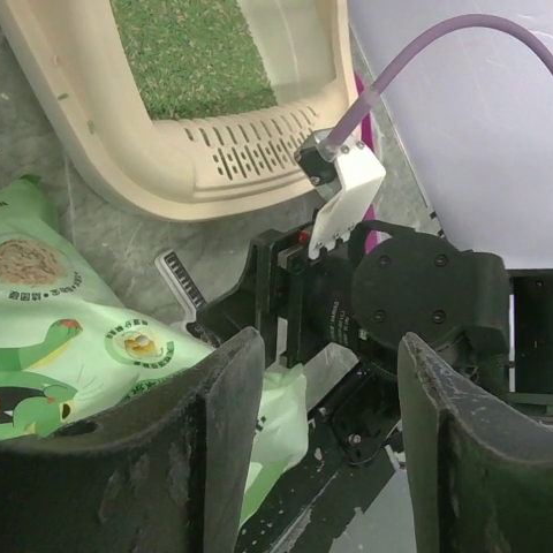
Which thirds line could the litter box at column 181, row 169 reach without crossing the centre of the frame: right or left?
Left
Rotating the image by a half turn, which half holds the litter box at column 181, row 169, right or left?
Right
